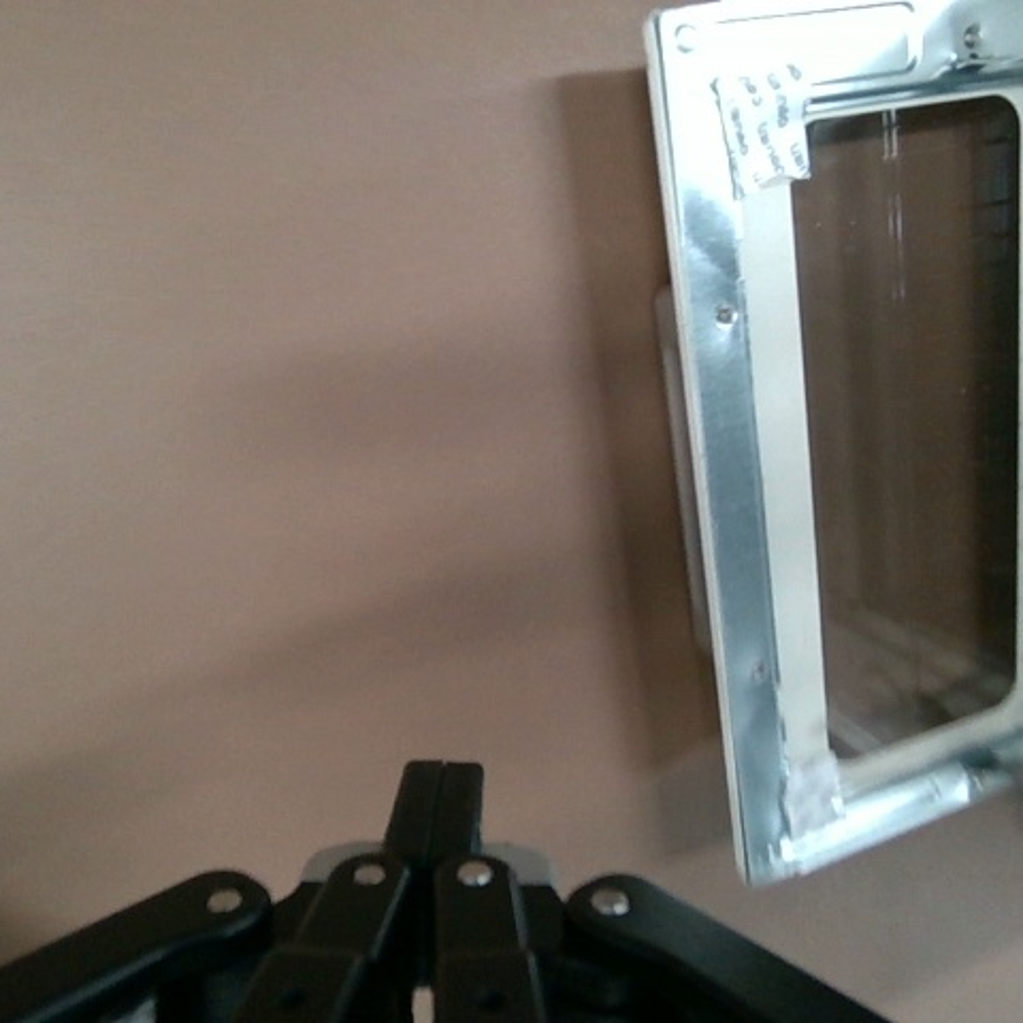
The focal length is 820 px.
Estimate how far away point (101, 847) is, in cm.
25.5
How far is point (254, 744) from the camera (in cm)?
26.4
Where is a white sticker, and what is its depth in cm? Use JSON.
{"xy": [764, 101], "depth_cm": 23.1}
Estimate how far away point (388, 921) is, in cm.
10.0
